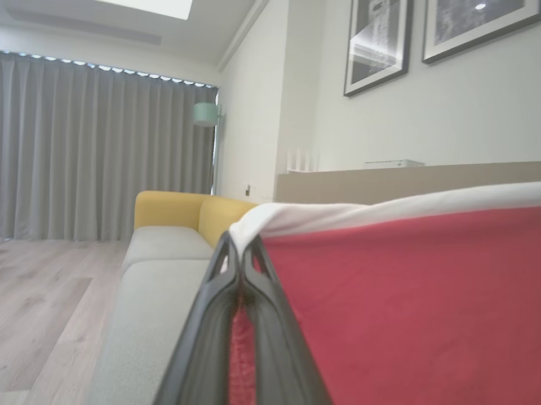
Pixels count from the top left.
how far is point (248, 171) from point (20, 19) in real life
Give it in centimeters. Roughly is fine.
301 cm.
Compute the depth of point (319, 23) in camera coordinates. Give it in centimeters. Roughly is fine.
196 cm.
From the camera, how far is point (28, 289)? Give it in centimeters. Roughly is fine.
158 cm.
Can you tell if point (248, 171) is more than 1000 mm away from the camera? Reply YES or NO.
YES.
